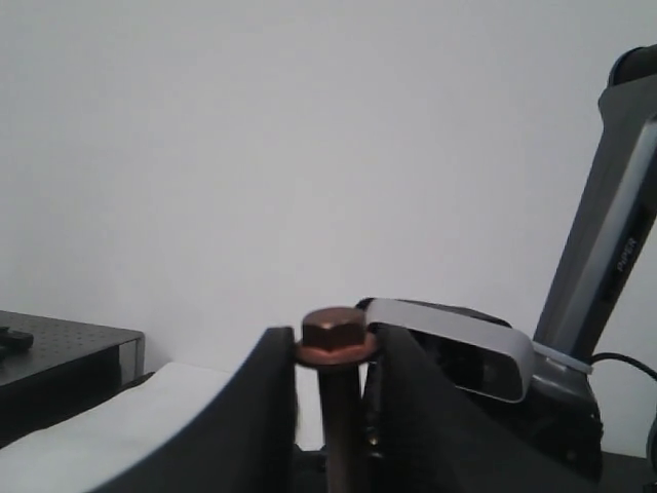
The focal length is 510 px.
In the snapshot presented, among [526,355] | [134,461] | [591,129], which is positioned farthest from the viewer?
[591,129]

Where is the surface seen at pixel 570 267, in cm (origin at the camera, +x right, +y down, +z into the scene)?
(16.5, 2.9, 34.9)

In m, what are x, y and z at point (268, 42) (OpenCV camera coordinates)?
(-0.099, -0.297, 0.830)

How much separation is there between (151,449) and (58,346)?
30.4 centimetres

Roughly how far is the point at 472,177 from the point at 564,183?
126 mm

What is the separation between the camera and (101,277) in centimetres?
93.5

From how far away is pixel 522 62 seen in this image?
29.11 inches

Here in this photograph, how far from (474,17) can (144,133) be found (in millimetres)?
576

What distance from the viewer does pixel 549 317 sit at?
0.352m

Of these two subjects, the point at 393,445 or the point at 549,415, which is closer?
the point at 393,445

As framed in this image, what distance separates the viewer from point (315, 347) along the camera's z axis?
114 millimetres

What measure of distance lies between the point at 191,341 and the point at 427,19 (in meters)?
0.658

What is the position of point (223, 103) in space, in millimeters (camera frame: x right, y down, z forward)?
(-178, -204, 855)

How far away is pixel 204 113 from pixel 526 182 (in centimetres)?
52.9

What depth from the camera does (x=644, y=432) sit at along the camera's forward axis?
0.689 m

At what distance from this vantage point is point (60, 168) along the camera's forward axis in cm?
94.3

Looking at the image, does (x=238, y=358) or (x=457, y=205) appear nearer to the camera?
(x=457, y=205)

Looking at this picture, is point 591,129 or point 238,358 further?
point 238,358

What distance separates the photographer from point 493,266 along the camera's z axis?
0.761 meters

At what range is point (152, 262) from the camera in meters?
0.906

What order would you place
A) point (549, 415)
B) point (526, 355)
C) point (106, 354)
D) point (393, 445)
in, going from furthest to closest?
1. point (106, 354)
2. point (549, 415)
3. point (526, 355)
4. point (393, 445)

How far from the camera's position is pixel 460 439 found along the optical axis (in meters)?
0.072

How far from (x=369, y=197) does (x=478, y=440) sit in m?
0.736
